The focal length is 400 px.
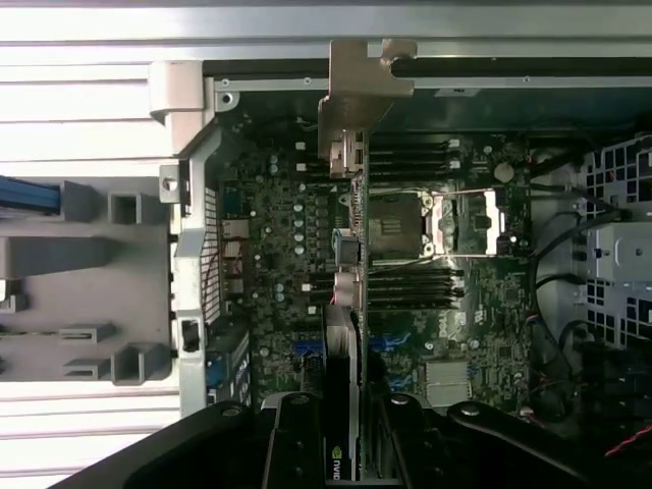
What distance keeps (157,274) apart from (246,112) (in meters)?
0.196

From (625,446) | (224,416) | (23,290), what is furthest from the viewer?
(23,290)

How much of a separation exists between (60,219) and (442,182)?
14.23 inches

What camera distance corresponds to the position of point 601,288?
0.394 metres

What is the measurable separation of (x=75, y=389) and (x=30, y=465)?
9.0 cm

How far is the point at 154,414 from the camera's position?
1.359 feet

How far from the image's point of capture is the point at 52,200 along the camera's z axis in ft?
1.168

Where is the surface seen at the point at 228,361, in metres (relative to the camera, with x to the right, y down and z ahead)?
(-0.070, 0.082, 0.292)

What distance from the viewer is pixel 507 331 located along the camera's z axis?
0.405m

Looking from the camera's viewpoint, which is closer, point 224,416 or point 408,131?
point 224,416

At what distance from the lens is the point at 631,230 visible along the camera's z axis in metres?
0.325

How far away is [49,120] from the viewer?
404mm

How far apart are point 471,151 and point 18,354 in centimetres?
49.9

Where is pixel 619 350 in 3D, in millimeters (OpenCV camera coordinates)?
(248, 86, 334)

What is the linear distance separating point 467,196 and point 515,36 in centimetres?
17.9

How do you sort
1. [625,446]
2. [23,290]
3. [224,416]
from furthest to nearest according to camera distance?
[23,290] → [625,446] → [224,416]

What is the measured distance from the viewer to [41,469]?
0.410 meters

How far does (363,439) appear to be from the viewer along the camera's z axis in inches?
5.21

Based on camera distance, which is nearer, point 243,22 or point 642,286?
point 642,286

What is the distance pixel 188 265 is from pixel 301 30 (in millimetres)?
291

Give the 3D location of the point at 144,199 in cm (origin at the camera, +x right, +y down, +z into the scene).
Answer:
(-16.8, -4.7, 37.2)

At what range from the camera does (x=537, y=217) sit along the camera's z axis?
1.349 ft

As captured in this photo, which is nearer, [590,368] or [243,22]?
[590,368]
